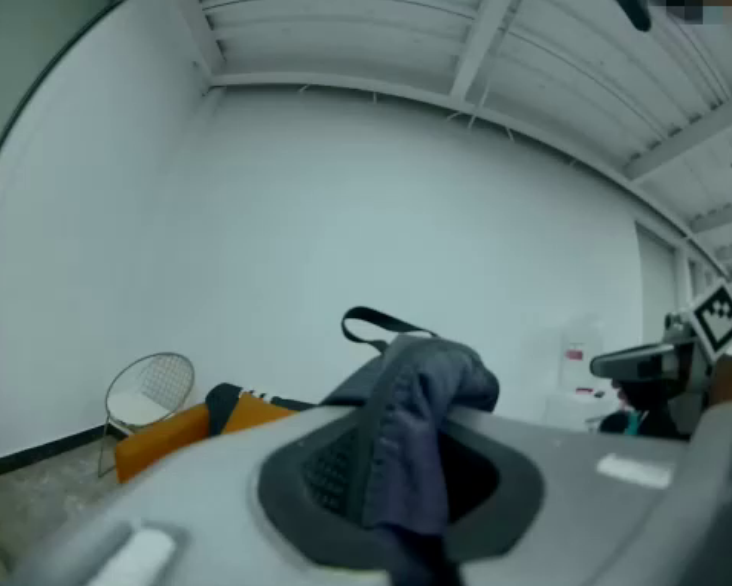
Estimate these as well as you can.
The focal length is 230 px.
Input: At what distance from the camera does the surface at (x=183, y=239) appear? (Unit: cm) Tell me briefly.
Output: In this image, the depth of the surface at (x=183, y=239) is roughly 137.5 cm.
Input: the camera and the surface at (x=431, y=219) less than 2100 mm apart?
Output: Yes
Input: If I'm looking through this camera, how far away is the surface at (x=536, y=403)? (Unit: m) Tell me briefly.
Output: The distance between the lens and the surface at (x=536, y=403) is 1.347 m.
